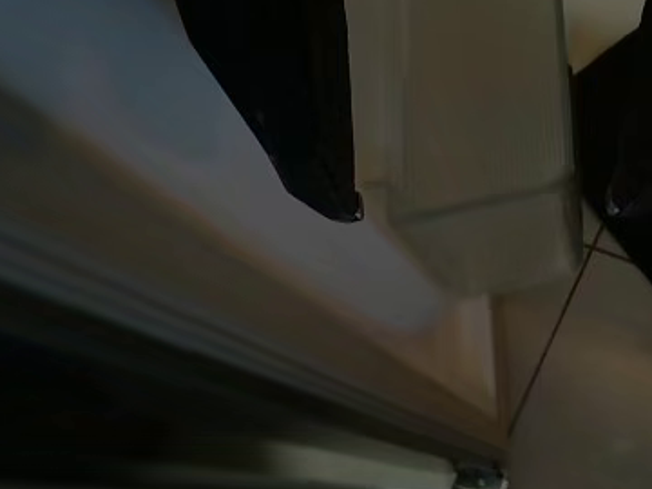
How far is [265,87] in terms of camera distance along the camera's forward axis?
83 millimetres

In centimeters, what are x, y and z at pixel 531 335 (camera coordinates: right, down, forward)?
(18.6, 8.3, 63.0)

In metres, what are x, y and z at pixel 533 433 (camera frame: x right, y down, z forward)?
(0.181, 0.165, 0.602)

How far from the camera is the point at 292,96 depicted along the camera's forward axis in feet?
0.273

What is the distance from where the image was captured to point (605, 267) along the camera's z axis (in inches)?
24.57

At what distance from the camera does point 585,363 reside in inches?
23.85

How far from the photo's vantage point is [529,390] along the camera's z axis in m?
0.616

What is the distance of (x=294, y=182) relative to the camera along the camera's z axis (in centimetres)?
10.2

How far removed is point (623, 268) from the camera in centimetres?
61.7

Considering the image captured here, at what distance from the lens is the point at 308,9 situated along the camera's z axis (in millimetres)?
79

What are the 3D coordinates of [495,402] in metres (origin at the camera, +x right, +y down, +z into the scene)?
(0.136, 0.127, 0.559)

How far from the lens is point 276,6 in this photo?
0.076 metres
